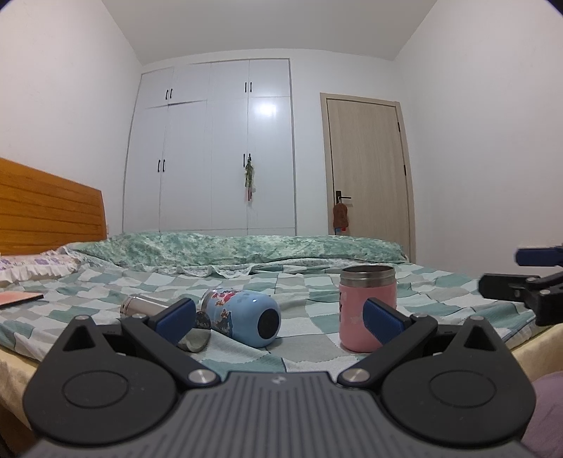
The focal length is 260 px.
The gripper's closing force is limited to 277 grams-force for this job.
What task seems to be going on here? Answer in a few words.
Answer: Picking up or arranging cups
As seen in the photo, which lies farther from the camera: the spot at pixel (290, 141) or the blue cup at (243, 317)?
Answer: the spot at pixel (290, 141)
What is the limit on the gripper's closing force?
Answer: The closing force is limited to 277 grams-force.
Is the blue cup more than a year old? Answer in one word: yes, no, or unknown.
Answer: Unknown
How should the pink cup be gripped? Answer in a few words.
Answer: Gently, around its sides
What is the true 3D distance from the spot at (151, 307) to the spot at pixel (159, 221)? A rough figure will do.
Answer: about 2.3 meters
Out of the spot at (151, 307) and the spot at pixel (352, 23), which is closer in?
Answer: the spot at (151, 307)
